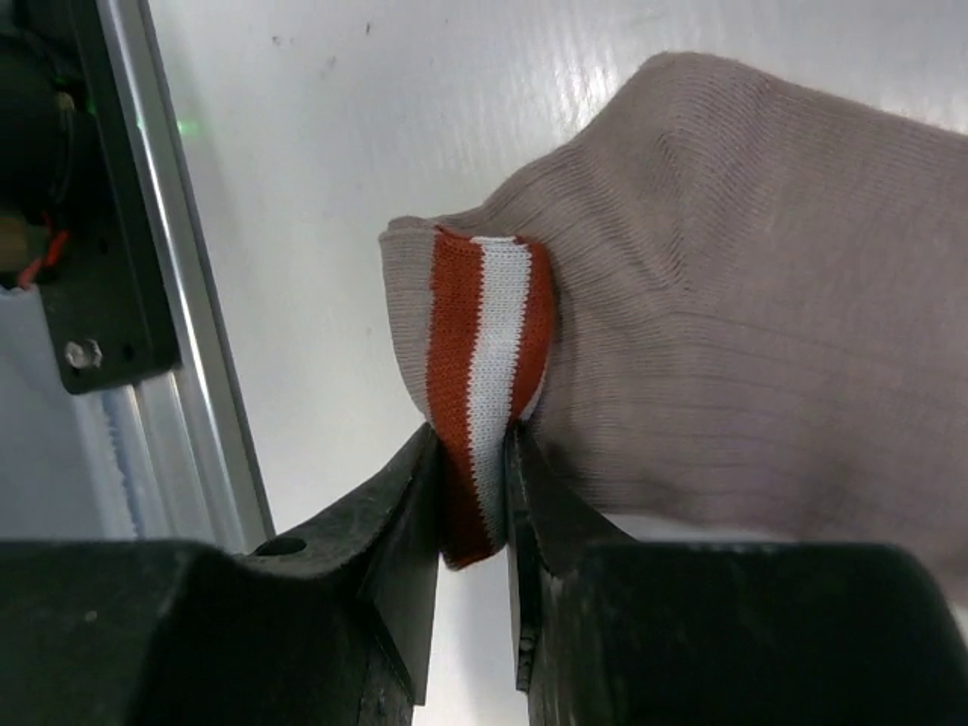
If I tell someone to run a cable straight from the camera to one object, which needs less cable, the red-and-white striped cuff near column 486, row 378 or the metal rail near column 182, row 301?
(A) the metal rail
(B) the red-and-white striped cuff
B
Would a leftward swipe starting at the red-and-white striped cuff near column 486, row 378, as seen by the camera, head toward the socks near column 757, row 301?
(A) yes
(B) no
B
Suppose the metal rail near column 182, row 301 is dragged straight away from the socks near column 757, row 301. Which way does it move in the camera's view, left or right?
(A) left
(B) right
A
